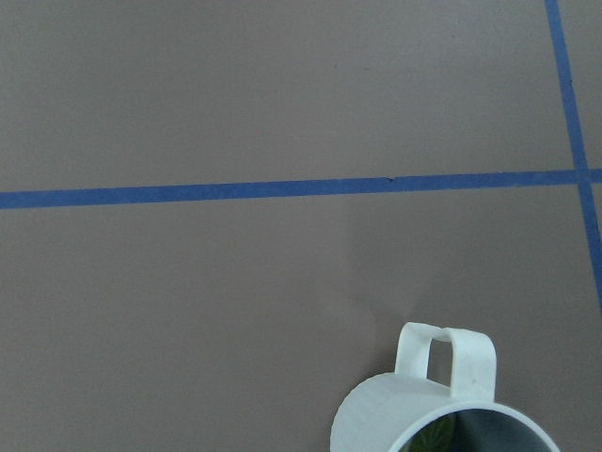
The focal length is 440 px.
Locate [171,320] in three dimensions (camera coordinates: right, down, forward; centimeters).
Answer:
(-7.5, 5.3, 25.4)

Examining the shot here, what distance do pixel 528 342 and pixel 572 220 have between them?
3.42 inches

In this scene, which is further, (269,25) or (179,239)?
(269,25)

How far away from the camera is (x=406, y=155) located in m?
0.29

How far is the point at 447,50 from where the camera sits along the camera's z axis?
30.2 cm

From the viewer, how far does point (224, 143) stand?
0.28 meters

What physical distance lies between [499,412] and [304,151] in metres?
0.18

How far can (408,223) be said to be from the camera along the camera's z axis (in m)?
0.28

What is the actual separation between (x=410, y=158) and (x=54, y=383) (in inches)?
9.86

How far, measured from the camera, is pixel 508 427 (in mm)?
191

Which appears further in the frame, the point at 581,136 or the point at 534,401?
the point at 581,136

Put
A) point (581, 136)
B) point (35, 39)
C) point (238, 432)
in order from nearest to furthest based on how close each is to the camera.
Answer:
point (238, 432)
point (35, 39)
point (581, 136)

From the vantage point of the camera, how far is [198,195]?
268 millimetres

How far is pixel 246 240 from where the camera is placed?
0.873 feet

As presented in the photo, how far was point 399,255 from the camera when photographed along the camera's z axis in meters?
0.27

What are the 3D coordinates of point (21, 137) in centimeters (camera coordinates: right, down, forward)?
(-16.9, -5.5, 26.3)

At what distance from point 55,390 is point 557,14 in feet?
1.35

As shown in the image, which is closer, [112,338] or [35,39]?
[112,338]

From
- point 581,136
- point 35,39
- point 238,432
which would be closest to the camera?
point 238,432

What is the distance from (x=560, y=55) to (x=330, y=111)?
0.571ft

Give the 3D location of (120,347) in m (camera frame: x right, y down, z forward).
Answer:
(-0.103, 0.067, 0.249)

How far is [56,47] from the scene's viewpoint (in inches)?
10.80

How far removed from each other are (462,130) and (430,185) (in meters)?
0.04
